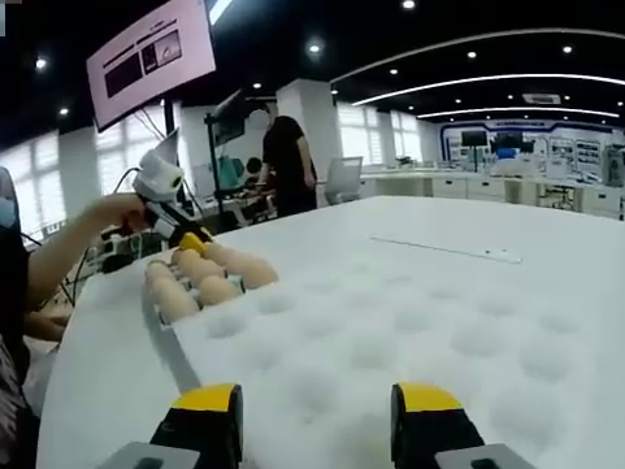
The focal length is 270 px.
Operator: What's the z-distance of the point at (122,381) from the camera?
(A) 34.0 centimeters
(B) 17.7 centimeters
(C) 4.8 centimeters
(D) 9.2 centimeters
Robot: B
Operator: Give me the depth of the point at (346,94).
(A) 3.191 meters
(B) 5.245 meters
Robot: B
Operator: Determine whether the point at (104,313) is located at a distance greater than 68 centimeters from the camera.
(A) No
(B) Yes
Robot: A
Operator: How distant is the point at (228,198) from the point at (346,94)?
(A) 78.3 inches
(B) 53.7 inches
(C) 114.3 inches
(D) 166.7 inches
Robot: D
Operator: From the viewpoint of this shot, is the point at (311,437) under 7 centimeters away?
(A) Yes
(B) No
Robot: B
